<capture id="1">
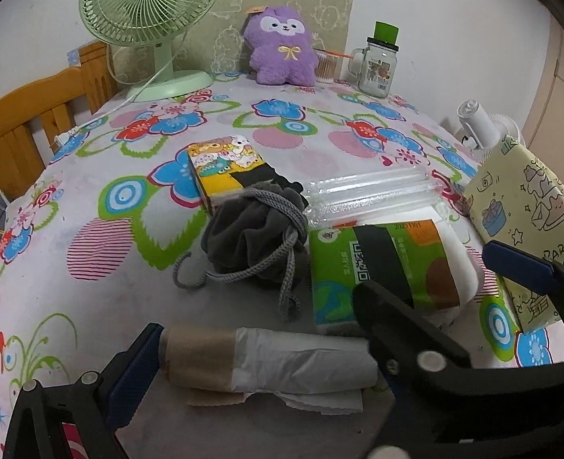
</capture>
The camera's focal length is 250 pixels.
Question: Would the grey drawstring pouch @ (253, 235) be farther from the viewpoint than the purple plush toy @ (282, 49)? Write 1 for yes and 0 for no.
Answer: 0

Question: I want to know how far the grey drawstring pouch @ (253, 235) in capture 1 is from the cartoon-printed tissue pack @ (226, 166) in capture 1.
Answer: It's about 7.5 centimetres.

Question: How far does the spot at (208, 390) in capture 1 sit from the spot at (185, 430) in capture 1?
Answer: Roughly 2.4 centimetres in a straight line.

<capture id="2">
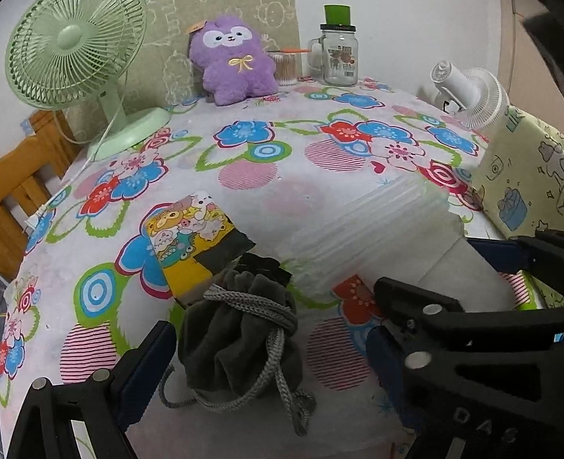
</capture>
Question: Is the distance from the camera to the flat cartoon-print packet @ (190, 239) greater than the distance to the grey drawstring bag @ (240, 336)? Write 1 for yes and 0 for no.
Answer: 1

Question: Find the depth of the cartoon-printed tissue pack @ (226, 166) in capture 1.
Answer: Somewhere near 16.7 centimetres.

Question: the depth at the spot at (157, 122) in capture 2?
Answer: Somewhere near 36.6 centimetres.

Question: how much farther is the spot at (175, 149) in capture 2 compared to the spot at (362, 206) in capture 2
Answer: Close to 10.7 centimetres.

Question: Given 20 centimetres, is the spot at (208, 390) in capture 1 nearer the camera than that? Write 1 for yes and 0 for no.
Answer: 1

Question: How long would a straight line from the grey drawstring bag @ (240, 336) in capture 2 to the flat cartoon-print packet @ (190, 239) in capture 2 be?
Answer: My estimate is 7.2 centimetres.

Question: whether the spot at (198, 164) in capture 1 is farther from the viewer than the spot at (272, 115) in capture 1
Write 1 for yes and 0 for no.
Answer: 0

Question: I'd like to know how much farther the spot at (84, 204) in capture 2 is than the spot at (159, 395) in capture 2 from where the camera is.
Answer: I'd say 13.7 centimetres.

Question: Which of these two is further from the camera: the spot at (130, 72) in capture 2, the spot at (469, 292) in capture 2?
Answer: The spot at (130, 72) in capture 2.

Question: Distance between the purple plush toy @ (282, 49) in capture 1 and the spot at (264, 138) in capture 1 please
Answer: About 28.9 centimetres, straight-line.

